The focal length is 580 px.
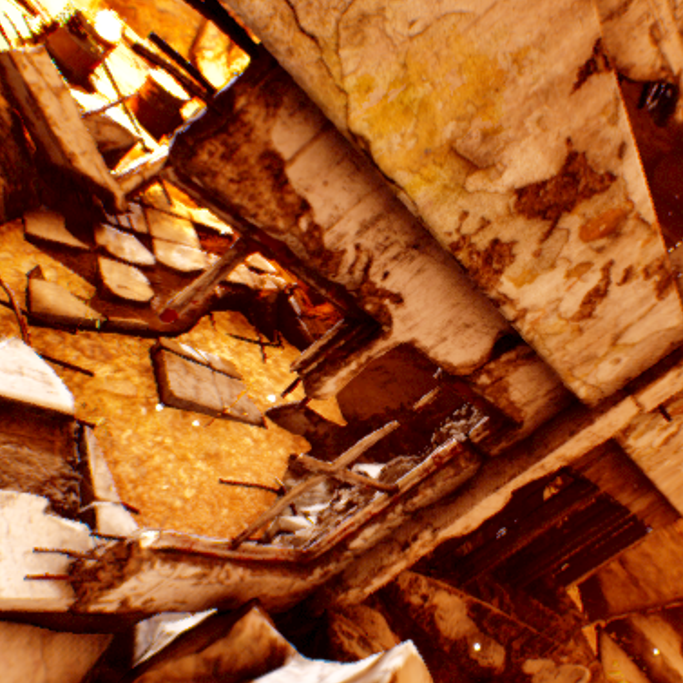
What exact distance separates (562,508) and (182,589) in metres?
3.25

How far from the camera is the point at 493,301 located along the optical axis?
2.13 m

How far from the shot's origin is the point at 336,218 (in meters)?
1.74

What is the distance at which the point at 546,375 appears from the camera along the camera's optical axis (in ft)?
9.42

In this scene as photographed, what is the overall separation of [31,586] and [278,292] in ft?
14.5

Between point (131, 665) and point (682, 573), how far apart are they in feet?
33.2

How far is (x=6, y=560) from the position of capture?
8.97 feet

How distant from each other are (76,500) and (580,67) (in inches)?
124

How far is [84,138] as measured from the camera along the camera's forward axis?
5652 millimetres

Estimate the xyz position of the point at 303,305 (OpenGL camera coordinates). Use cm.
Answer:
(-44, 48, -793)

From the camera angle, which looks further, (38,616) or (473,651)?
(473,651)

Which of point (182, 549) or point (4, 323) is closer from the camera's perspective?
point (182, 549)

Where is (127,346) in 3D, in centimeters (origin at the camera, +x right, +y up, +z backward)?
(-174, -6, -521)

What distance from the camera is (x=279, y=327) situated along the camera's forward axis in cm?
731

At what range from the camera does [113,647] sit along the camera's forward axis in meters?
3.41

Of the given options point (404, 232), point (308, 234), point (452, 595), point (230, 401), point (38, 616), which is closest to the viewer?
point (308, 234)

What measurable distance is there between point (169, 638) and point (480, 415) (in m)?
2.16

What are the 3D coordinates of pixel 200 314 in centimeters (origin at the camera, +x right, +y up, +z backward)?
(-133, 26, -602)

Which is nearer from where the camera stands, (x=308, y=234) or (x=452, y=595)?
(x=308, y=234)

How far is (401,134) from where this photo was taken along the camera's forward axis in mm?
1495

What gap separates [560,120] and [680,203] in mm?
8552

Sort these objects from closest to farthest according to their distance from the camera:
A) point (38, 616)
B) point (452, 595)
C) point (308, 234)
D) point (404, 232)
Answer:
point (308, 234), point (404, 232), point (38, 616), point (452, 595)

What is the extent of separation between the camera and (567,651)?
14.8ft
